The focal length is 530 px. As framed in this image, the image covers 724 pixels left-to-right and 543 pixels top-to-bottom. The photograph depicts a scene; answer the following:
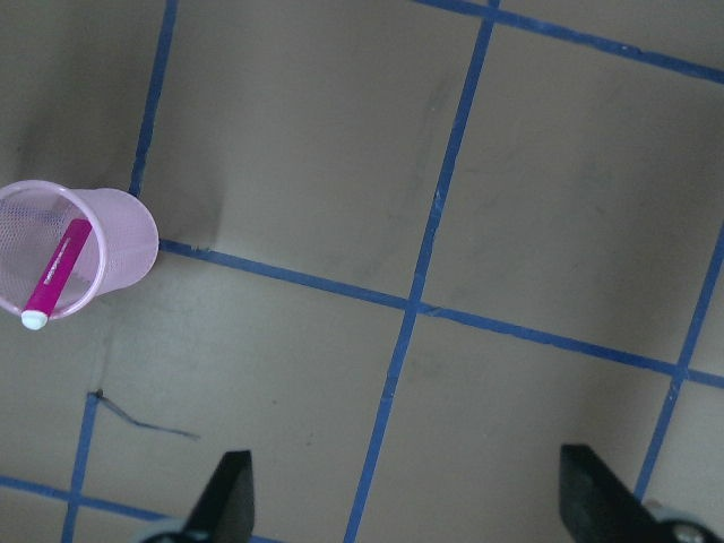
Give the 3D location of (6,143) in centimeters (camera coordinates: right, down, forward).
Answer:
(-28.9, -10.5, 42.3)

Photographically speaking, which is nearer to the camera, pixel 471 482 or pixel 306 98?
pixel 306 98

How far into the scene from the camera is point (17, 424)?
0.45 metres

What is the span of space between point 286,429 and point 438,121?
289mm

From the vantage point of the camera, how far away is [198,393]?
451 mm

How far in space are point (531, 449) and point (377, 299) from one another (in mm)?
190

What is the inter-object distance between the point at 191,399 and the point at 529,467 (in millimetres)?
300

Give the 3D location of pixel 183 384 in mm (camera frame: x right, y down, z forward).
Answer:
(-154, 95, 450)

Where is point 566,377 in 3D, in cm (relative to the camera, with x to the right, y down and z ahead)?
(17.4, 8.9, 44.9)

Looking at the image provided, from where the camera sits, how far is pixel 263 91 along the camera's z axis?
419 millimetres

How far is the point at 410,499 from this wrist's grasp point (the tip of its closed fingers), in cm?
33.7

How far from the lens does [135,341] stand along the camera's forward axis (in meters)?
0.45

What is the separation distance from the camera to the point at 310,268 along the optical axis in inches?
17.22

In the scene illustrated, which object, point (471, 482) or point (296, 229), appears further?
point (471, 482)

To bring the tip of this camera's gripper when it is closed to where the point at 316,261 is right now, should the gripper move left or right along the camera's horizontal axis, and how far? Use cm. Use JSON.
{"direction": "left", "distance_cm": 5.1}

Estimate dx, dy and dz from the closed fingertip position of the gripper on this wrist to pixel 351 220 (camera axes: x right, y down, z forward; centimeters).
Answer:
(-2.2, -10.2, 27.2)

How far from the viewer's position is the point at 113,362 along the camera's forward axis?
17.62 inches

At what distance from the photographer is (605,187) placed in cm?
42.8

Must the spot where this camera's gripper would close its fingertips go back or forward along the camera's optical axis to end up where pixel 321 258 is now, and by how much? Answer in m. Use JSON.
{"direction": "forward", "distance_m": 0.276}

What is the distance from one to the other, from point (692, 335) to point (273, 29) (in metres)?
0.43

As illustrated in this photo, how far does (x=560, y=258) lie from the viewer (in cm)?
43.6

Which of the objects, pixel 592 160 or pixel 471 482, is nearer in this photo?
pixel 592 160

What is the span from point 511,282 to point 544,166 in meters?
0.10

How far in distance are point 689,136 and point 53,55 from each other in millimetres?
513

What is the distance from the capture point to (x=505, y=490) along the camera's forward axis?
1.519 feet
